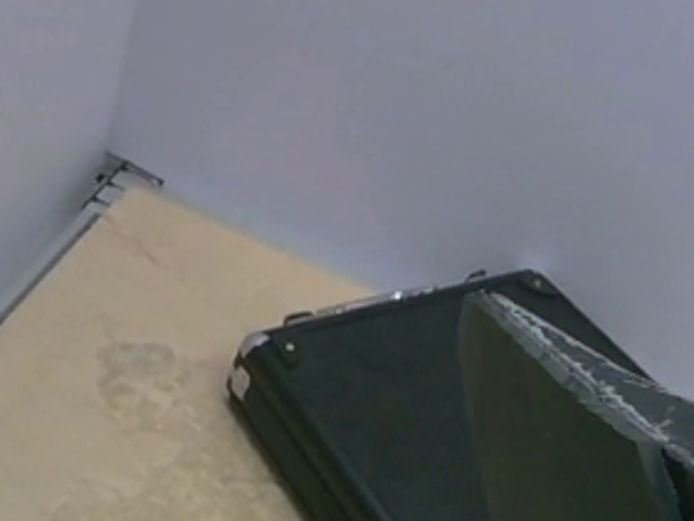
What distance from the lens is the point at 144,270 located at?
2.459 ft

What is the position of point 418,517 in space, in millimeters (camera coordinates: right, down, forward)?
(39, 145, 577)

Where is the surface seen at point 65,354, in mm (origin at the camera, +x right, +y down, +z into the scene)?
(-195, 65, 659)

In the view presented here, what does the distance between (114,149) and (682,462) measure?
2.688 ft

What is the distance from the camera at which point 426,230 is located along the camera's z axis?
831 mm

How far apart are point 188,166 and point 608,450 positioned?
0.780 metres

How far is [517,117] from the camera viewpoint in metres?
0.760

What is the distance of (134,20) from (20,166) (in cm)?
18.5

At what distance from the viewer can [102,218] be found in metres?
0.781

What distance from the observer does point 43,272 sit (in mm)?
714

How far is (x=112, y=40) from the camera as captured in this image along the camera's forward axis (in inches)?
29.68

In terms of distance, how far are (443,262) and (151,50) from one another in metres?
0.309

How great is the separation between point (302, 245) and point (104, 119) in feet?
0.677

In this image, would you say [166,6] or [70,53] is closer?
[70,53]

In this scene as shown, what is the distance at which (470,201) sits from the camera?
80.8 centimetres

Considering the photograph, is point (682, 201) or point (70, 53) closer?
point (70, 53)

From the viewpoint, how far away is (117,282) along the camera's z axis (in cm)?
72.9

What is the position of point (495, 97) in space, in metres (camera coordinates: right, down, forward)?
(0.113, -0.127, 0.755)

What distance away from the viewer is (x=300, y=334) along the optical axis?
660mm

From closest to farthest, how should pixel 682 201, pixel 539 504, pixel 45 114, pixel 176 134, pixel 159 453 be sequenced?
pixel 539 504, pixel 159 453, pixel 45 114, pixel 682 201, pixel 176 134

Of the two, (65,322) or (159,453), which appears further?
(65,322)

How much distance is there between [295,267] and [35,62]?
0.289m

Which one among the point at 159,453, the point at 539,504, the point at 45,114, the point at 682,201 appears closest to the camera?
the point at 539,504
